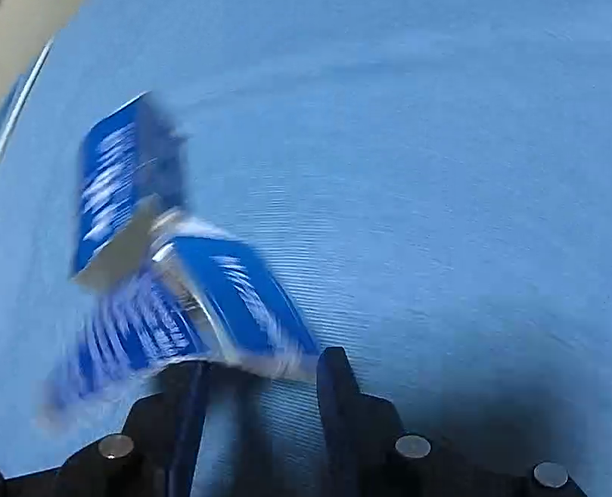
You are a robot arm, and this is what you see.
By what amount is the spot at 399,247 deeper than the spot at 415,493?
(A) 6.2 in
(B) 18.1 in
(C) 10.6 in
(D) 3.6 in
(D)

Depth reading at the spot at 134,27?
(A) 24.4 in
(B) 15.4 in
(B)

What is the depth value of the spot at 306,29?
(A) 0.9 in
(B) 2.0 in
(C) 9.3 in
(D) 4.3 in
(C)

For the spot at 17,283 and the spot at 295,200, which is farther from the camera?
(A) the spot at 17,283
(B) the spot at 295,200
(A)

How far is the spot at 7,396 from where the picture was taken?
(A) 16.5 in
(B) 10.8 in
(B)

